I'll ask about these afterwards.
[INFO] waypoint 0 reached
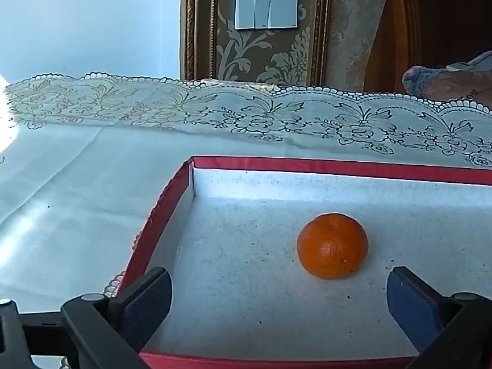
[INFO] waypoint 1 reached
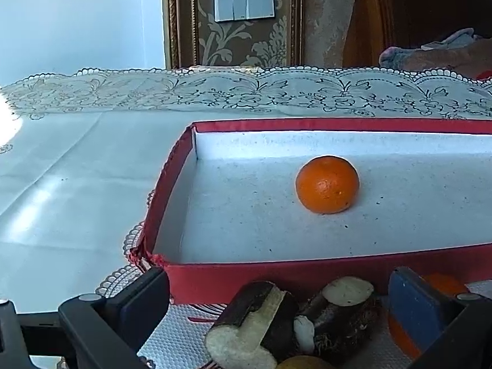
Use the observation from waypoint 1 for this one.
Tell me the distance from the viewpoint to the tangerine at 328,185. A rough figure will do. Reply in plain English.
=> Estimated at 281 millimetres.
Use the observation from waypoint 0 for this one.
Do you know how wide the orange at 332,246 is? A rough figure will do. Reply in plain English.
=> Best guess: 44 millimetres.
